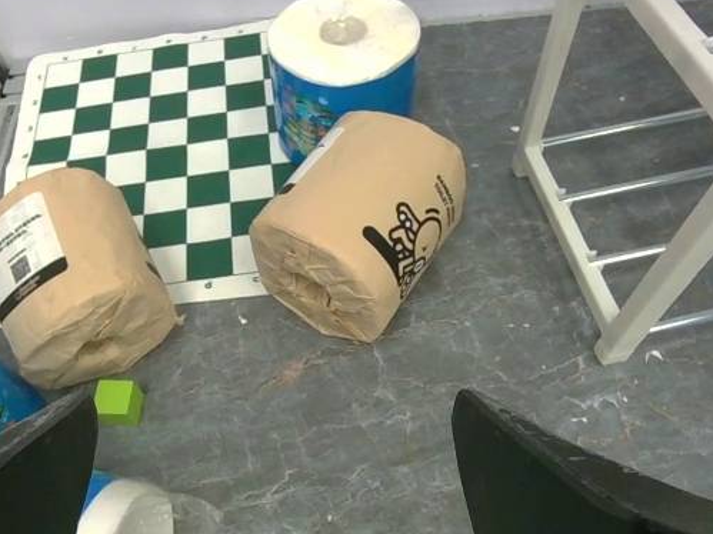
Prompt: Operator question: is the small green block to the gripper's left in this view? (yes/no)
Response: yes

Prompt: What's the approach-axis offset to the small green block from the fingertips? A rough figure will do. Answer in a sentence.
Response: In the pointing direction, the distance still to close between the jaws and the small green block is 15 cm.

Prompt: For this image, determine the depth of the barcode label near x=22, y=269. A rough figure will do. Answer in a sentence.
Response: Along the camera's viewing axis, the barcode label near x=22, y=269 is 39 cm out.

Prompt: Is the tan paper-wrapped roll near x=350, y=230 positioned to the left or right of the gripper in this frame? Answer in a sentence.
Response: The lateral correction needed for the tan paper-wrapped roll near x=350, y=230 is to the right.

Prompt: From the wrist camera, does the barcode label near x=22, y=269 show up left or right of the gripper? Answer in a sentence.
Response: The side of the gripper that the barcode label near x=22, y=269 is on is the left.

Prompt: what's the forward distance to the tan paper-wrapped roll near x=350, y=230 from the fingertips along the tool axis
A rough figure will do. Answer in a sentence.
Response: The along-axis distance from the fingertips to the tan paper-wrapped roll near x=350, y=230 works out to 20 cm.

